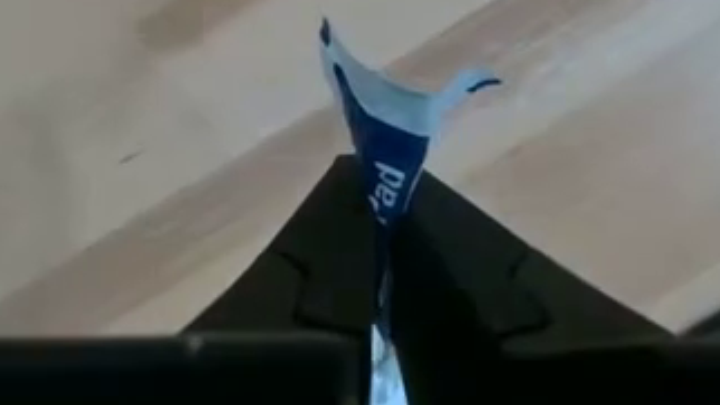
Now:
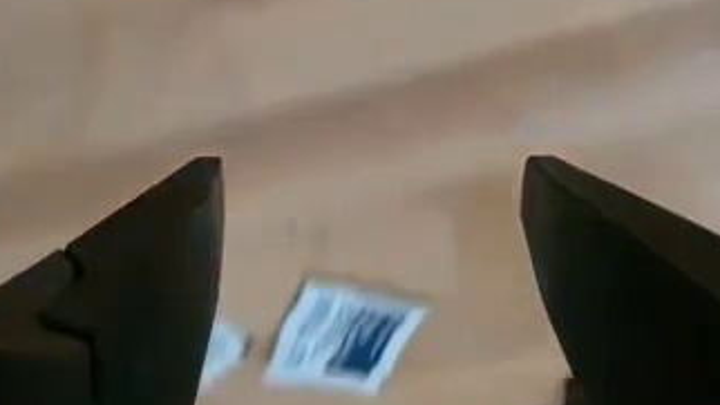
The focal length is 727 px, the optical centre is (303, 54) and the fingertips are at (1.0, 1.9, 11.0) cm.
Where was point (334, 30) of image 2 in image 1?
[292, 46]
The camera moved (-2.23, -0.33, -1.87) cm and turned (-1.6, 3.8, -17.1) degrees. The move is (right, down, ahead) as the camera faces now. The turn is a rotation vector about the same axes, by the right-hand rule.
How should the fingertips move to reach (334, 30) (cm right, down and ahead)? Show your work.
Match in image 1: (292, 46)
Lens distortion: small
With the camera's turn undone = (292, 46) rotated by (1.6, -3.8, 17.1) degrees = (250, 16)
Disparity in x = 250 - 334 = -84 px
Pixels from centre = 250 - 303 = -53 px
Depth = (focal length * move right - pixels from centre * move ahead) / disparity = (727 * (-2.23) - (-53) * (-1.87)) / (-84) = (-1621.21 - 99.11) / (-84) = -1720.32 / (-84) = 20.5 cm
Right of the camera = (x - centre x) * depth / focal length = (334 - 303) * 20.5 / 727 = 0.9 cm
Down from the camera = (y - centre y) * depth / focal length = (30 - 54) * 20.5 / 727 = -0.7 cm
Offset = (right, down, depth) - fingertips = (0.9, -0.7, 20.5) - (1.0, 1.9, 11.0) = (-0.1, -2.6, 9.5) cm
Between the fingers? no
